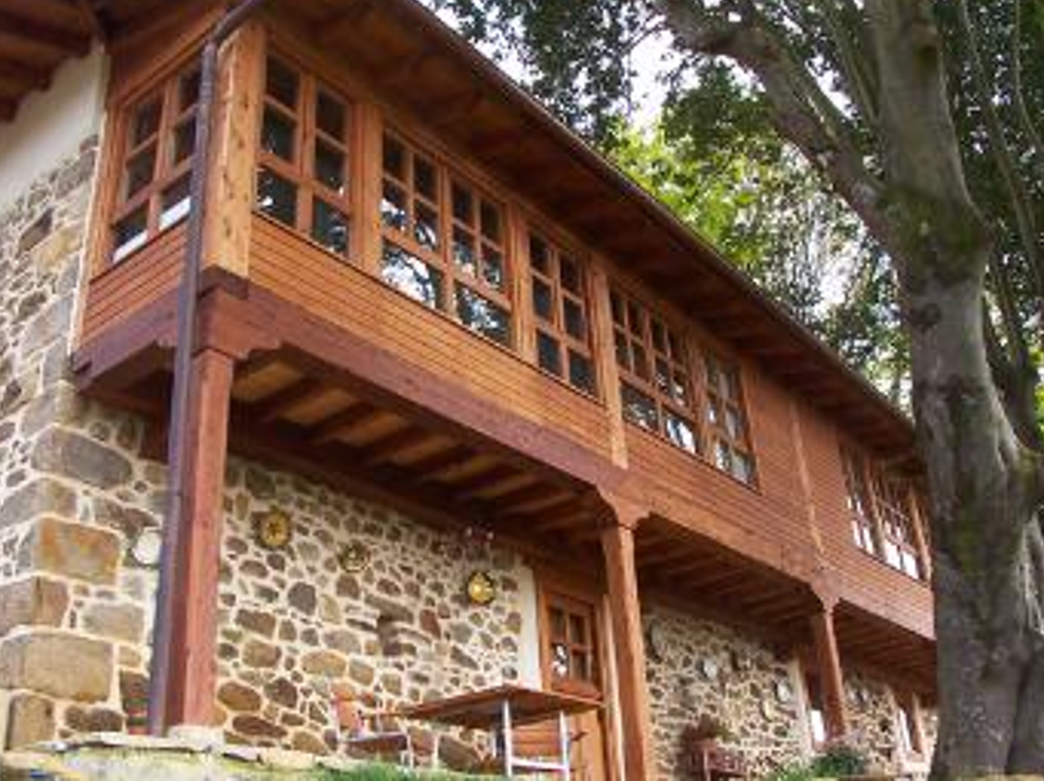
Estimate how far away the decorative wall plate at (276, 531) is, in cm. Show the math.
Opposite edges: (274, 508), (274, 550)
Physical span ≈ 26.4 cm
Span in the image = 550 - 508 = 42 px
Focal length ≈ 1210 px
Distance from the camera = focal length · physical span / span in the image = 1210 · 26.4 / 42 = 760.6 cm
